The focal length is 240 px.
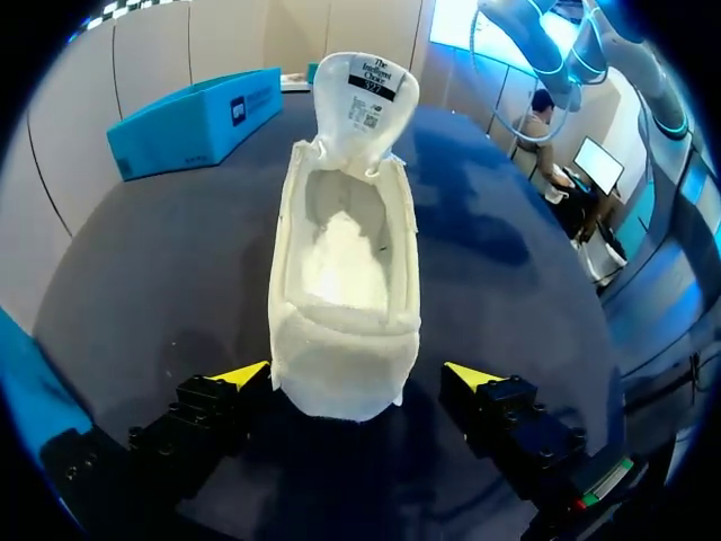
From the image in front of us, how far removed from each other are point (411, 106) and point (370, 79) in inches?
1.39

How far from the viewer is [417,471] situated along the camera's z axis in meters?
0.121

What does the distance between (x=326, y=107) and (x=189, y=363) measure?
0.707 feet

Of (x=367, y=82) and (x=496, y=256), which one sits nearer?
(x=367, y=82)

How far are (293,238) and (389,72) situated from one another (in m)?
0.120

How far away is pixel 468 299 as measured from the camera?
212mm

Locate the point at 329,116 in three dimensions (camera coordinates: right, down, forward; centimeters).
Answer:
(-1.9, -10.7, 13.3)

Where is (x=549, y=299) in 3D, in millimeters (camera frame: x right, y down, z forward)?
(234, 28, 223)

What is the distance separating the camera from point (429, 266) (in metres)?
0.230

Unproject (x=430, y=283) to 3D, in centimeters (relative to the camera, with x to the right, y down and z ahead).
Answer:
(6.8, 0.7, 21.8)

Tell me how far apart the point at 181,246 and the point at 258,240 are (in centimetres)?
9.8

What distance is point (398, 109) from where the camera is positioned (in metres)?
0.123

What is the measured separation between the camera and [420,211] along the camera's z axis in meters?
0.284

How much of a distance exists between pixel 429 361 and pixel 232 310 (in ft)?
0.547

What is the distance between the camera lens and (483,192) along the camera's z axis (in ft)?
1.125

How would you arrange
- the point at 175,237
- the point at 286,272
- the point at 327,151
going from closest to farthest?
the point at 286,272 → the point at 327,151 → the point at 175,237

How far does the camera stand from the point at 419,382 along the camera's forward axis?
16.2 centimetres

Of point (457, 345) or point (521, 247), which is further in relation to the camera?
point (521, 247)

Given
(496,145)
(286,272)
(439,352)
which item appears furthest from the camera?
(496,145)

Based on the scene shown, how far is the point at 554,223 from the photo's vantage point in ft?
1.086

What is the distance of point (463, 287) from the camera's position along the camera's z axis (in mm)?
219

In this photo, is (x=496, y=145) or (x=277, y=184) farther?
(x=496, y=145)

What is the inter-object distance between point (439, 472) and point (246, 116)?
1.953 feet
